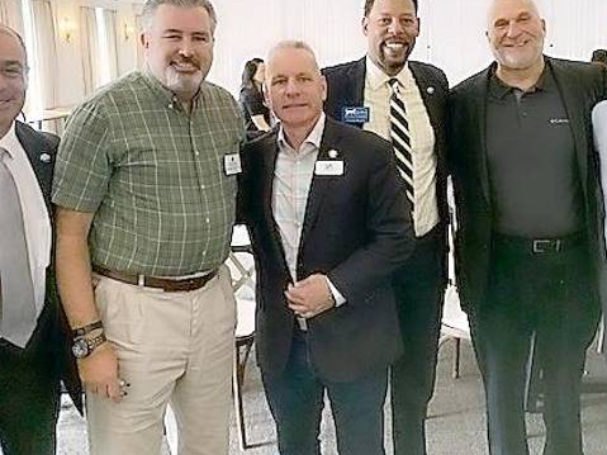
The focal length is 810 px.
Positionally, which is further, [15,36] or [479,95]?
[479,95]

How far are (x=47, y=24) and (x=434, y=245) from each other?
28.1 feet

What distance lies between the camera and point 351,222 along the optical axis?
2.01 metres

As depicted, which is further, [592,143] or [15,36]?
[592,143]

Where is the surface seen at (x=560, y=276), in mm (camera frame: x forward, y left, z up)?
(2293, -736, -141)

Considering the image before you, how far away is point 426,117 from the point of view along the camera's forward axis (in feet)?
7.79

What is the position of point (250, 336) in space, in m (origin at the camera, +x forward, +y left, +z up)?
(3.12, 0.20, -0.41)

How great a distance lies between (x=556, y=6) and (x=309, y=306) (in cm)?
693

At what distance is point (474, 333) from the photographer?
2485 millimetres

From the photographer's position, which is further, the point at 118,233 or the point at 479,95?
the point at 479,95

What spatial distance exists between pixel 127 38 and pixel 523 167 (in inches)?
483

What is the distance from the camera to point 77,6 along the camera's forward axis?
10.9 metres

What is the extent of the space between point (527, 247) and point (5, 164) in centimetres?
138

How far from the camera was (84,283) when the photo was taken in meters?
1.87

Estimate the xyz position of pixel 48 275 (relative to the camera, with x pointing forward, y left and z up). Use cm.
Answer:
(190, 58, -11)

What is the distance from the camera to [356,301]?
2036 millimetres

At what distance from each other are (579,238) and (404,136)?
577 millimetres

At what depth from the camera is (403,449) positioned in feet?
8.38

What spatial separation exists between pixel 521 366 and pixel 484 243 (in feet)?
1.32

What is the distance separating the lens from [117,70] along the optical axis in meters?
13.2

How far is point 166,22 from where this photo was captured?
1.84m
